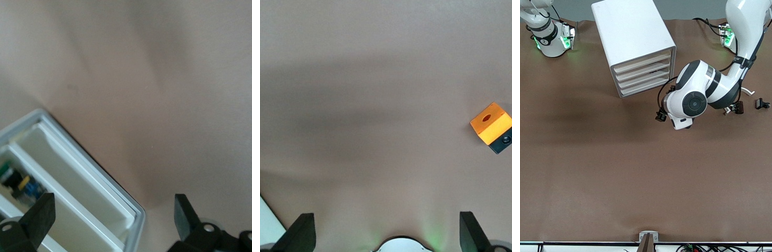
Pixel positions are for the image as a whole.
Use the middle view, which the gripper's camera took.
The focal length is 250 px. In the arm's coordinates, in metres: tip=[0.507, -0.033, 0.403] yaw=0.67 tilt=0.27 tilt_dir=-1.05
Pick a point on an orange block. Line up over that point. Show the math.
Orange block: pixel (494, 126)
Where the gripper would land: (403, 85)
Gap right in the image ≈ 0.184 m
Gap up in the image ≈ -0.068 m
Image right, in the arm's axes = (cos(yaw), sin(yaw)) = (cos(0.67), sin(0.67)) = (0.784, 0.621)
Image up, in the arm's axes = (-sin(yaw), cos(yaw)) = (-0.621, 0.784)
Move = gap right × image right + gap up × image up = 0.184 × (0.784, 0.621) + (-0.068) × (-0.621, 0.784) = (0.186, 0.061) m
Target = tip + move = (0.507, -0.033) + (0.186, 0.061) = (0.693, 0.028) m
Length of the move = √(0.186² + 0.061²) = 0.196 m
Lined up already (within 0.02 m)? 0.196 ≥ 0.02, so no
